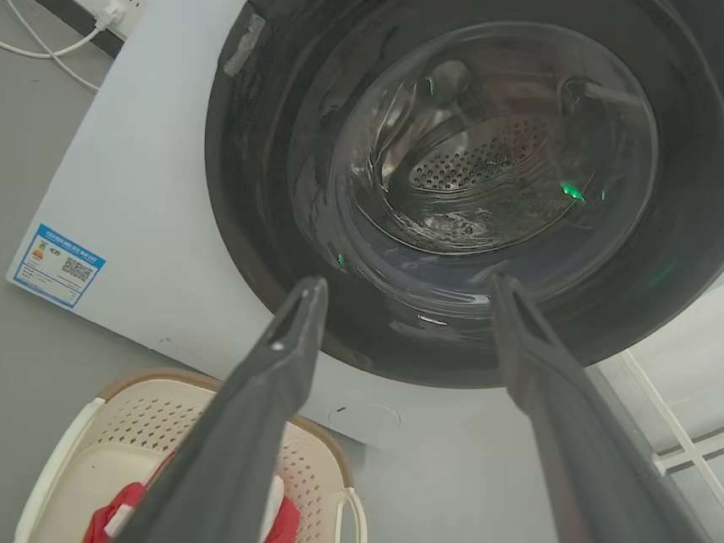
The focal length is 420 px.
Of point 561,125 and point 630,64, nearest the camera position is point 630,64.
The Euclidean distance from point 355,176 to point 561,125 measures 21.0 cm.
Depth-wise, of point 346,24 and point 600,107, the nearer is point 346,24.
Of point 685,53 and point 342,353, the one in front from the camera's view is point 685,53.
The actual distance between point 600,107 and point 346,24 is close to 23.2 cm.
